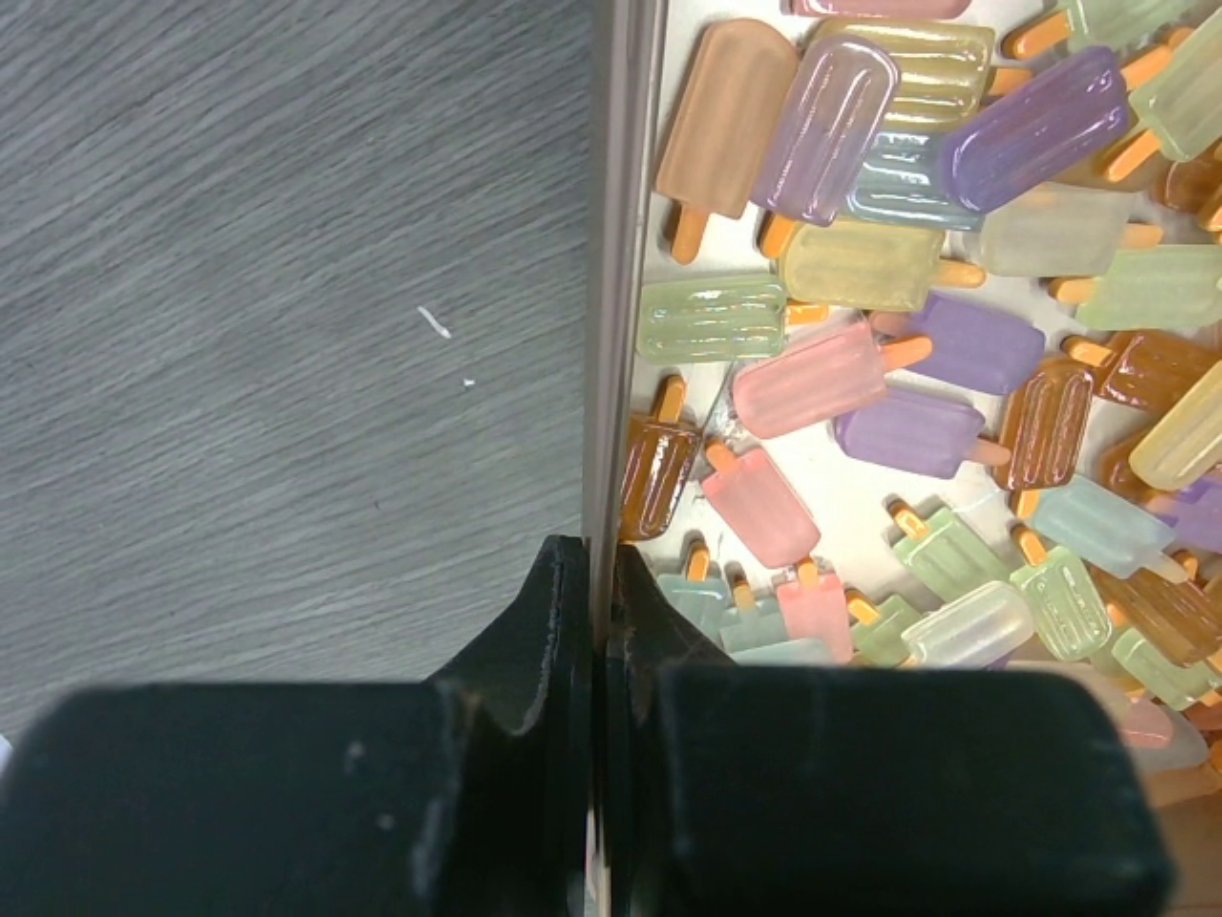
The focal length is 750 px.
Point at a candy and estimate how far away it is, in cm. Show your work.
Location: (898, 287)
Opposite edges: (780, 256), (935, 274)
Size in the image = √((935 − 780)² + (274 − 256)²) = 156 px
Actual size ≈ 3.2 cm
Depth = focal length × actual size / size in the image = 750 × 3.2 / 156 = 15.4 cm
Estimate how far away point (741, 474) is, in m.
0.17
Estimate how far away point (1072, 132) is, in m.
0.14
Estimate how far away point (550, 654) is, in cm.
8.6
